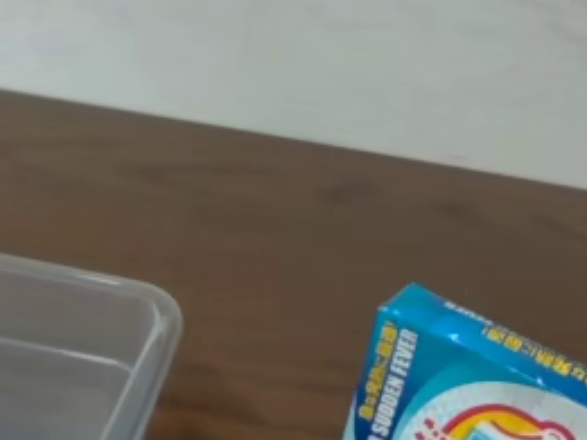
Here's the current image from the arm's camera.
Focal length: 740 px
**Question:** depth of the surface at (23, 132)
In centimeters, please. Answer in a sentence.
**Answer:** From the viewpoint of this photo, the surface at (23, 132) is 54.9 cm away.

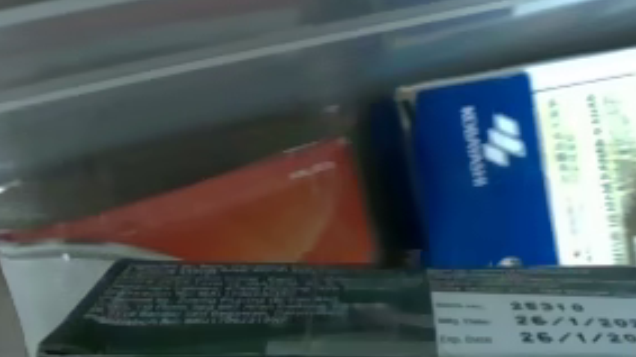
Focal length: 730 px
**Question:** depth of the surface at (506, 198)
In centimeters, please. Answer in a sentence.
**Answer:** From the viewpoint of this photo, the surface at (506, 198) is 15.9 cm away.

